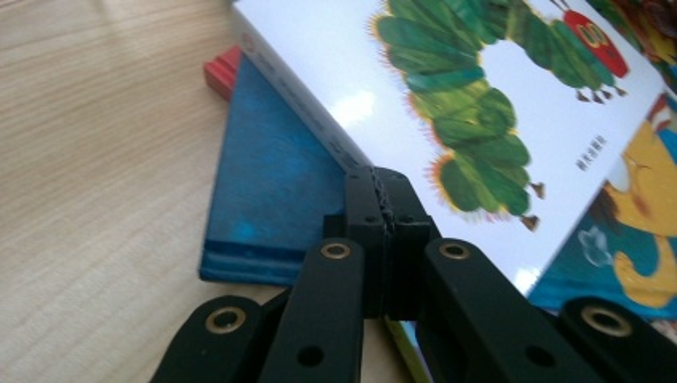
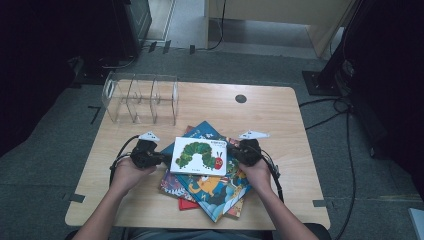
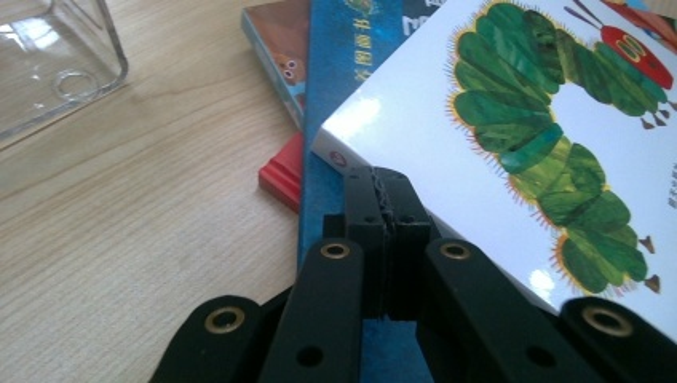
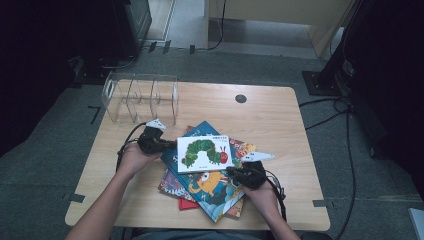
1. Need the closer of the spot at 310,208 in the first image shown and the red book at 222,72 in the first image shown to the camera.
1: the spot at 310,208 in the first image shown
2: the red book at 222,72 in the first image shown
1
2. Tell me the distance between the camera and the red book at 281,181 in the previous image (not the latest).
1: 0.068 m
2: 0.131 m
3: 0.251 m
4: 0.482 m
2
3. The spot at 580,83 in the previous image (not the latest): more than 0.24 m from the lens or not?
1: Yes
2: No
2
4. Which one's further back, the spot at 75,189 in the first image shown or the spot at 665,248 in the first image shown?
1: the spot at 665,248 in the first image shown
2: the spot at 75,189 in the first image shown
1
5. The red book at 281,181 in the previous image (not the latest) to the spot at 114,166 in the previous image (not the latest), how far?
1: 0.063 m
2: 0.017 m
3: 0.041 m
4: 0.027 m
1
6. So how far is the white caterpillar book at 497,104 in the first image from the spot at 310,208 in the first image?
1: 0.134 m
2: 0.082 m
2
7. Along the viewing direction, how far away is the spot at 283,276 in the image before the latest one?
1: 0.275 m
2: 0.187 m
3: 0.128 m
3
